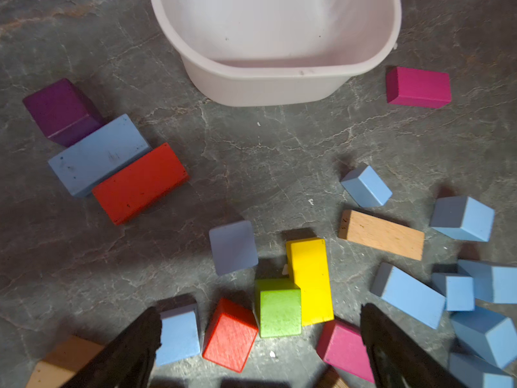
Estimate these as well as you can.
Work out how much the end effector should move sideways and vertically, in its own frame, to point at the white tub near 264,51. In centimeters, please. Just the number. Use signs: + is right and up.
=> [0.3, 10.5]
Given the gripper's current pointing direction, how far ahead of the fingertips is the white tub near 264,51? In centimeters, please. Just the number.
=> 17.0
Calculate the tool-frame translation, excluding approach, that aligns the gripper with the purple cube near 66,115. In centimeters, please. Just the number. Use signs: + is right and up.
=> [-12.6, 6.6]
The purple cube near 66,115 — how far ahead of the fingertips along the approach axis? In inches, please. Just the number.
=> 3.3
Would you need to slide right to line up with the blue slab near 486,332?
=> Yes
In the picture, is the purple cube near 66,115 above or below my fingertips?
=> Above
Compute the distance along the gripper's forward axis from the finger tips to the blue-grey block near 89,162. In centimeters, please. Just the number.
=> 8.4
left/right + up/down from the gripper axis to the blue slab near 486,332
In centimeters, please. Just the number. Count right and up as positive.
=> [19.1, -9.4]
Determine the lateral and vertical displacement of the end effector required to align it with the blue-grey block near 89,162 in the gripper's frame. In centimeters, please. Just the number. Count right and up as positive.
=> [-12.1, 3.6]
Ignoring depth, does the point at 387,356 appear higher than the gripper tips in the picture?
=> No
